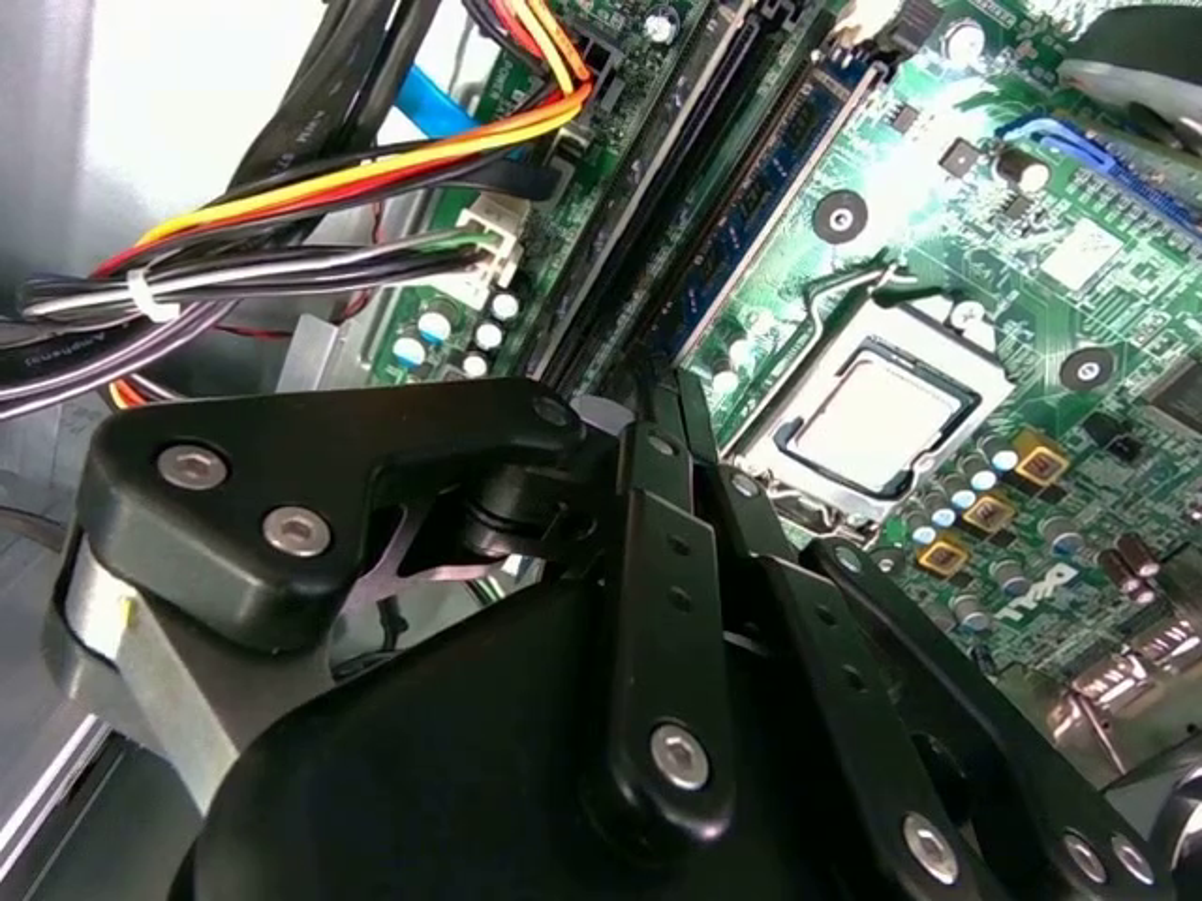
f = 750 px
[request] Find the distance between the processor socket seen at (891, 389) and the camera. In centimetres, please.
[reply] 18.0
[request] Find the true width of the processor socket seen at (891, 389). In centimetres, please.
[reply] 5.7
